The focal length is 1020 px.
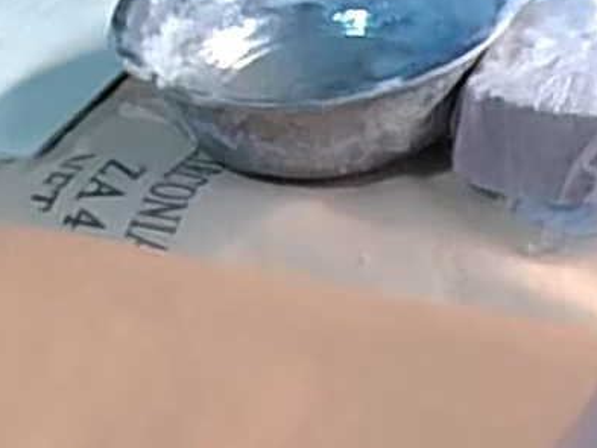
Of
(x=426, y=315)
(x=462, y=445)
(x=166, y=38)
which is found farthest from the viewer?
(x=166, y=38)

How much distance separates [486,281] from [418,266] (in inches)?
1.30

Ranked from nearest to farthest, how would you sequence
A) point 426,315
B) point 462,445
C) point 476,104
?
point 462,445 → point 426,315 → point 476,104

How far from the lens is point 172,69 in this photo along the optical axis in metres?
0.611

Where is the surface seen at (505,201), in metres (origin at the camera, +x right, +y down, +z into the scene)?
(0.104, -0.011, 0.509)

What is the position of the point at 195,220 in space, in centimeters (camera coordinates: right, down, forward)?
(-5.3, -0.2, 53.1)

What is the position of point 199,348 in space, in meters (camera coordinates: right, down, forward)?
(-0.040, 0.051, 0.426)

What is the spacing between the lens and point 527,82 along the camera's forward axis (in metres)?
0.487

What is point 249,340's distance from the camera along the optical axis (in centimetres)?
42.8

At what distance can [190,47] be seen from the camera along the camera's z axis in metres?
0.637

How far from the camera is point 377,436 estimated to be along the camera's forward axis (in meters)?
0.382

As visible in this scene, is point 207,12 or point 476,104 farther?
point 207,12

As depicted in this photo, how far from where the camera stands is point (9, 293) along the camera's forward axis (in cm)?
45.6

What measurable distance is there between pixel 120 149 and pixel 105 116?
0.041 metres

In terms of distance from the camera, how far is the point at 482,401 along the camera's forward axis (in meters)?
0.390

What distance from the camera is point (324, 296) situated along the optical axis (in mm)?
453

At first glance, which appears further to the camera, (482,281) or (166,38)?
(166,38)

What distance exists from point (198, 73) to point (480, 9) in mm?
177

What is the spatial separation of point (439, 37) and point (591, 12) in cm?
11.6

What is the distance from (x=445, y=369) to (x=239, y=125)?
0.169 meters

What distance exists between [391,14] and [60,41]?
24.0 centimetres

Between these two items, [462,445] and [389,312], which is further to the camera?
[389,312]

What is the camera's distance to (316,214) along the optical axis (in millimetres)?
521
